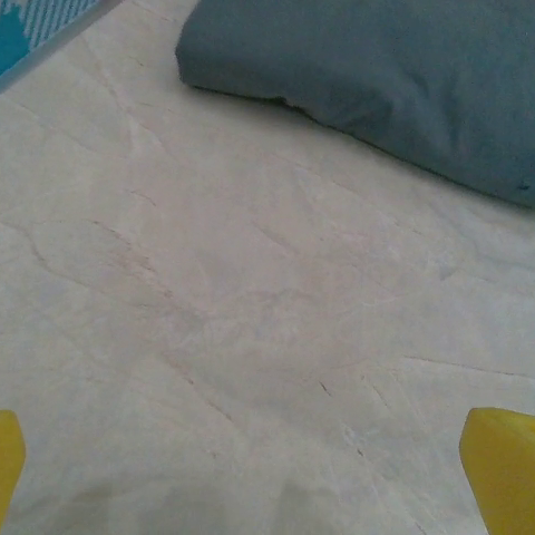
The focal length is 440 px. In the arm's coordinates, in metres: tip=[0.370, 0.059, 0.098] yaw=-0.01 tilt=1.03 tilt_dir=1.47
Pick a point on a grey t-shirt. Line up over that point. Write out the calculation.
Grey t-shirt: at (411, 84)
Going straight down, the gripper lands at: (209, 479)
Error right in the image ≈ 0.095 m
Error up in the image ≈ 0.179 m
Image right, in the arm's axes = (cos(yaw), sin(yaw)) = (cos(-0.01), sin(-0.01)) = (1.000, -0.010)
Image up, in the arm's axes = (-sin(yaw), cos(yaw)) = (0.010, 1.000)
Move = error right · image right + error up · image up = 0.095 · (1.000, -0.010) + 0.179 · (0.010, 1.000) = (0.097, 0.178) m
Goal = tip + move = (0.370, 0.059) + (0.097, 0.178) = (0.467, 0.237) m
Length of the move = √(0.097² + 0.178²) = 0.203 m
Lined up to begin with (within 0.02 m)? 0.203 ≥ 0.02, so no
